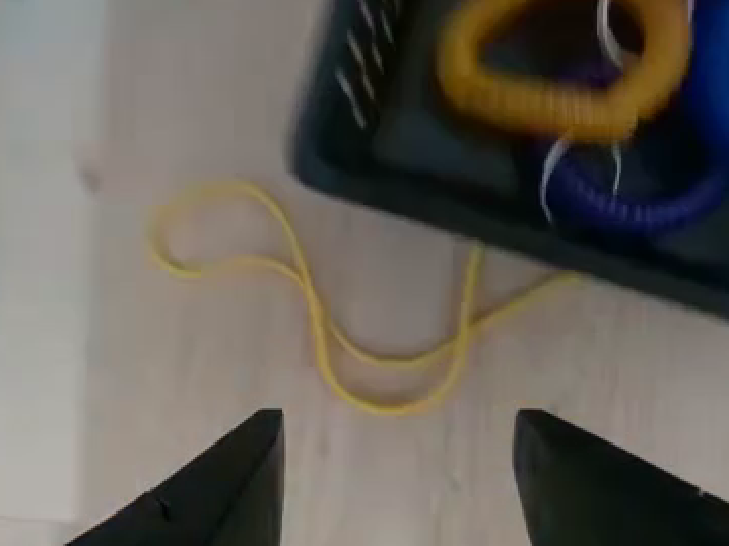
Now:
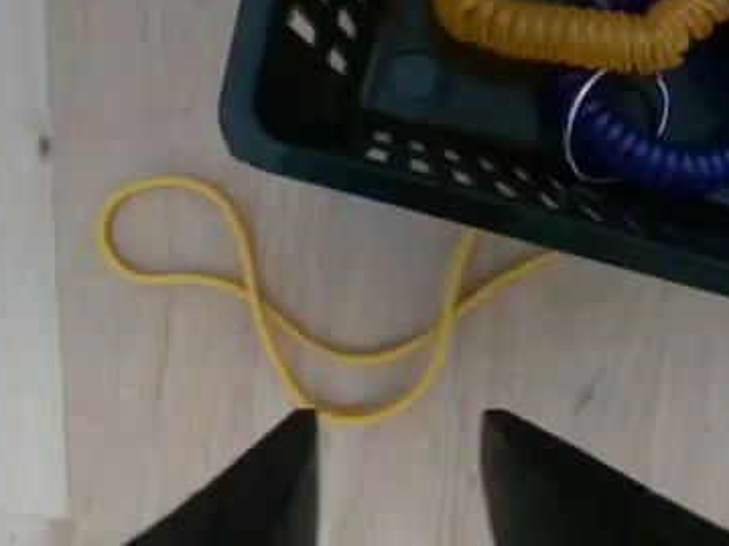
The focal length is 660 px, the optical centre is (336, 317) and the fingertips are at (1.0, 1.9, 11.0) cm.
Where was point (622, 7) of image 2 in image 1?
[587, 86]
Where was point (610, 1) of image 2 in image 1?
[576, 83]
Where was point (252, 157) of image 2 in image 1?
[309, 176]
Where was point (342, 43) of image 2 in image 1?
[364, 103]
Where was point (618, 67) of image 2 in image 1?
[582, 137]
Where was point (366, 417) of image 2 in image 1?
[393, 412]
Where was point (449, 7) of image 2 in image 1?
[452, 83]
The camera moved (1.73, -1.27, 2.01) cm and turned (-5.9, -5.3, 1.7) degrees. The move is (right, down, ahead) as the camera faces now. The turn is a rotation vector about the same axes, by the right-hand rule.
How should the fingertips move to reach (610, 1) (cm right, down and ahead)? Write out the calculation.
Match in image 1: (576, 83)
Lens distortion: small
Corrected for the turn = (576, 83) rotated by (5.9, 5.3, -1.7) degrees = (652, -17)
Shift in x = 652 - 610 = 42 px
Pixels from centre = 652 - 336 = 316 px
Depth = (focal length × move right - pixels from centre × move ahead) / shift = (660 × 1.73 - 316 × 2.01) / 42 = (1141.8 - 635.16) / 42 = 506.64 / 42 = 12.1 cm
Right of the camera = (x - centre x) × depth / focal length = (610 - 336) × 12.1 / 660 = 5.0 cm
Down from the camera = (y - centre y) × depth / focal length = (1 - 317) × 12.1 / 660 = -5.8 cm
Offset = (right, down, depth) - fingertips = (5.0, -5.8, 12.1) - (1.0, 1.9, 11.0) = (4.0, -7.7, 1.1) cm
Between the fingers? no
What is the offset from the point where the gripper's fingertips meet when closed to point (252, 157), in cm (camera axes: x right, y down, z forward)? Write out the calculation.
Match in image 1: (309, 176)
Lens distortion: small
Corrected for the turn = (309, 176) rotated by (5.9, 5.3, -1.7) degrees = (365, 103)
Shift in x = 365 - 252 = 113 px
Pixels from centre = 365 - 336 = 29 px
Depth = (focal length × move right - pixels from centre × move ahead) / shift = (660 × 1.73 - 29 × 2.01) / 113 = (1141.8 - 58.29) / 113 = 1083.51 / 113 = 9.6 cm
Right of the camera = (x - centre x) × depth / focal length = (252 - 336) × 9.6 / 660 = -1.2 cm
Down from the camera = (y - centre y) × depth / focal length = (157 - 317) × 9.6 / 660 = -2.3 cm
Offset = (right, down, depth) - fingertips = (-1.2, -2.3, 9.6) - (1.0, 1.9, 11.0) = (-2.2, -4.2, -1.4) cm
Between the fingers? no
